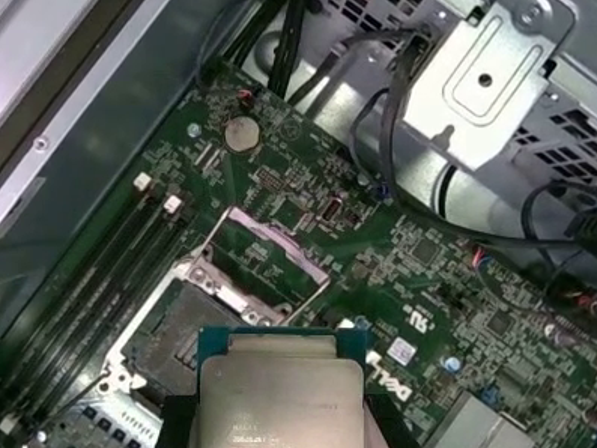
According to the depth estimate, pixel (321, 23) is 35.9 centimetres from the camera.
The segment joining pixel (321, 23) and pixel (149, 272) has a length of 18.1 centimetres.
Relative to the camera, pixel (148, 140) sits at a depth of 33.2 centimetres.
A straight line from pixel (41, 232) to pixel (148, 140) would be 9.1 centimetres long.
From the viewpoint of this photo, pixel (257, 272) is 34.0 centimetres away.
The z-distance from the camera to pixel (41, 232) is 26.4 centimetres.
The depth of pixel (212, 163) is 33.7 centimetres.
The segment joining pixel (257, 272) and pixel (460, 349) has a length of 12.2 centimetres.
